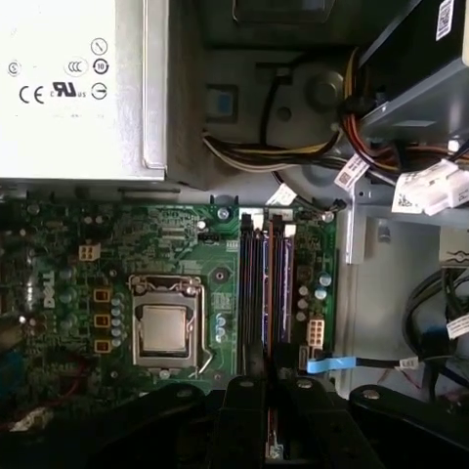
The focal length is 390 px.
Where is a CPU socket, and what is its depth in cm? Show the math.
Location: (168, 302)
Edge pixels: (167, 276), (167, 368)
Size in pixels = 368 - 276 = 92 px
Physical size ~ 6.7 cm
Distance = focal length * physical size / size in pixels = 390 * 6.7 / 92 = 28.4 cm
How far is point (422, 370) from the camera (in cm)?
27.2
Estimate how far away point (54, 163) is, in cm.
12.3
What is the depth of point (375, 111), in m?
0.198
